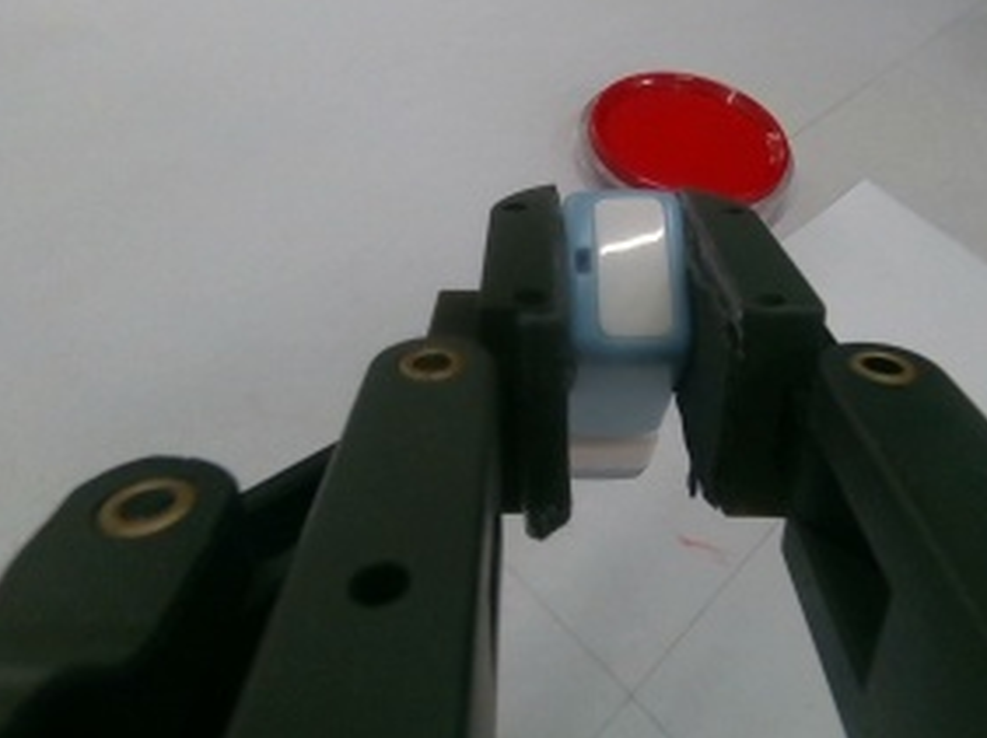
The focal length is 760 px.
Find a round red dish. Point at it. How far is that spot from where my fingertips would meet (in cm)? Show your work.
Where the fingertips would meet: pixel (597, 292), depth ≈ 10.8 cm
Round red dish: pixel (684, 134), depth ≈ 28.1 cm
Ahead = object depth − fingertip depth = 28.1 − 10.8 = 17.3 cm
Right of the fingertips ≈ 4.0 cm
Down from the fingertips ≈ -6.6 cm
Distance = √(ahead² + right² + down²) = √(17.3² + 4.0² + (-6.6)²) = 18.9 cm
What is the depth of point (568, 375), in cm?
9.0
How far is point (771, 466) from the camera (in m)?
0.091
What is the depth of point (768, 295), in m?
0.086
